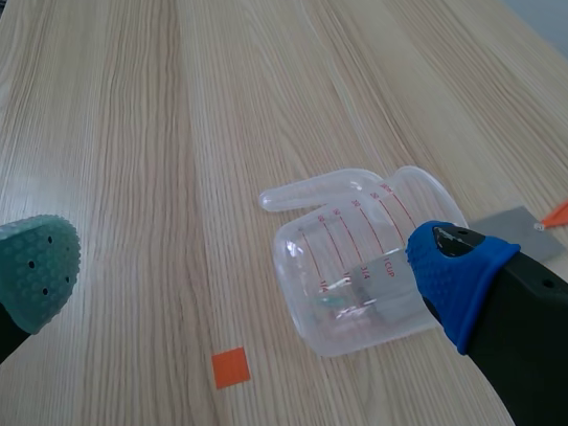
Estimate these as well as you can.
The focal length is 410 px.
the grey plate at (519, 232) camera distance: 30.0 cm
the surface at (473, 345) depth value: 9.3 cm
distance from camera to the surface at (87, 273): 27.7 cm
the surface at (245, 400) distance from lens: 22.9 cm
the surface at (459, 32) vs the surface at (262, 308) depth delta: 20.5 cm
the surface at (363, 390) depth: 23.3 cm
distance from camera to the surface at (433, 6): 50.2 cm
